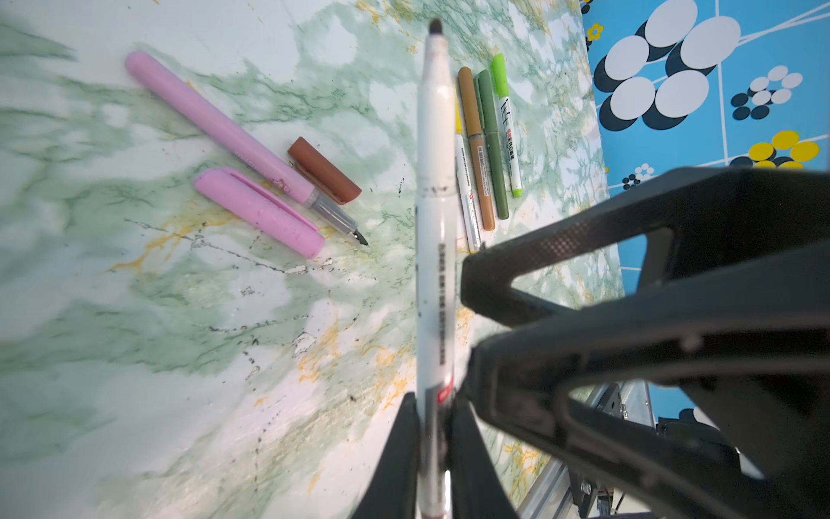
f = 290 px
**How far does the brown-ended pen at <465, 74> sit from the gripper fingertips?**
~10.1 in

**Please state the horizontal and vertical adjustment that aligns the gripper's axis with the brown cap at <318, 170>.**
2.4 in left, 1.9 in up

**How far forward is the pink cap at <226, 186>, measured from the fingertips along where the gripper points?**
~2.4 in

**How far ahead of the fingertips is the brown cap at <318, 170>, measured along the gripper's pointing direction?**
~3.8 in

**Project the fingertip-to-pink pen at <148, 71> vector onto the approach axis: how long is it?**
~2.8 in

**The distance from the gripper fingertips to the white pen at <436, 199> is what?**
~2.6 in

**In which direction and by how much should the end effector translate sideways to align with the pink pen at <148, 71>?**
4.4 in left

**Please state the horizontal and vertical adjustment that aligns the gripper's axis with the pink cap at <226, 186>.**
3.5 in left, 2.0 in up

